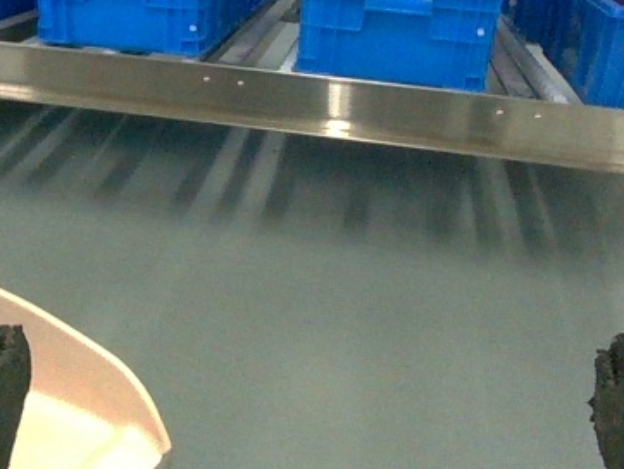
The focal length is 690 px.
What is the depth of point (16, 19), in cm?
139.4
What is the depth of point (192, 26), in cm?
122.7
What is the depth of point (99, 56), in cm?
115.1
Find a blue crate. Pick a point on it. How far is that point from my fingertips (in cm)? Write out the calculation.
Where the fingertips would meet: pixel (308, 353), depth ≈ 10.1 cm
Blue crate: pixel (385, 16), depth ≈ 111.8 cm
Ahead = object depth − fingertip depth = 111.8 − 10.1 = 101.7 cm
Right of the fingertips ≈ 21.5 cm
Down from the fingertips ≈ -31.9 cm
Straight-line distance = √(ahead² + right² + down²) = √(101.7² + 21.5² + (-31.9)²) = 108.7 cm
